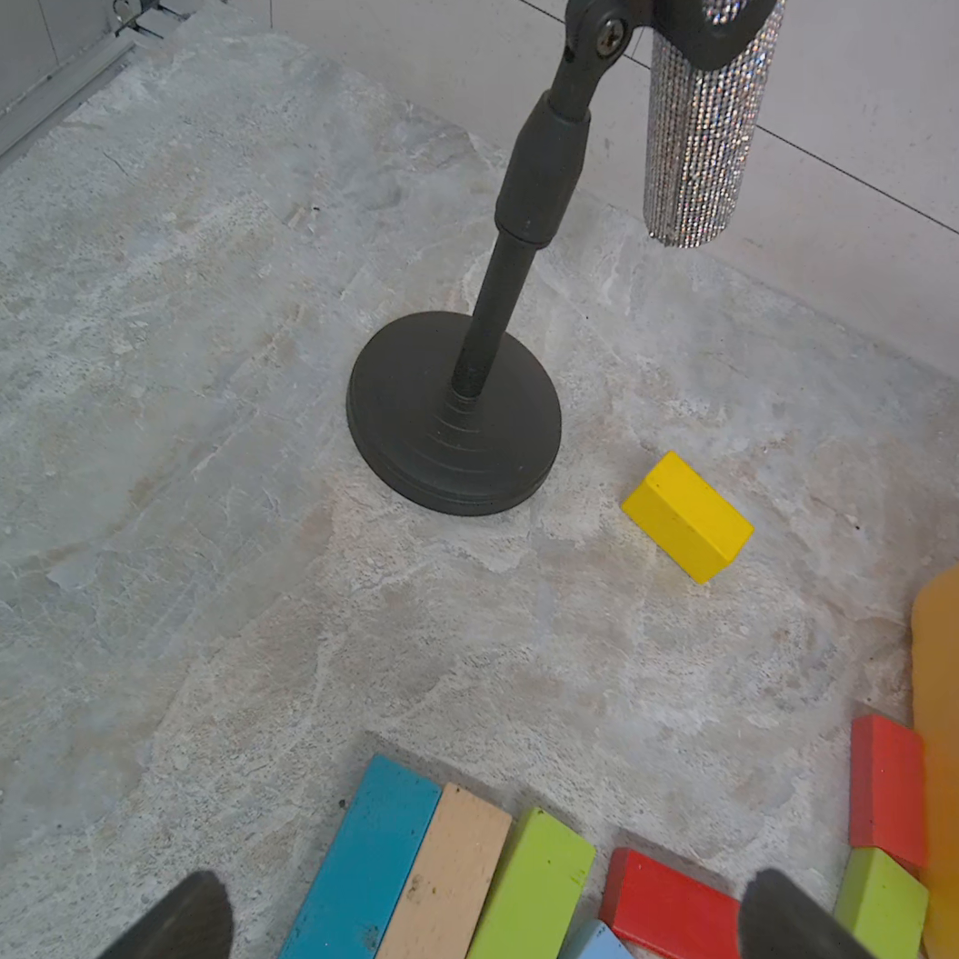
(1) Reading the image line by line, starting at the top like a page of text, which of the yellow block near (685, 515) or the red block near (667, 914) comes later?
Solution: The red block
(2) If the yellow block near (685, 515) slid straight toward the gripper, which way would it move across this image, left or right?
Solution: Left
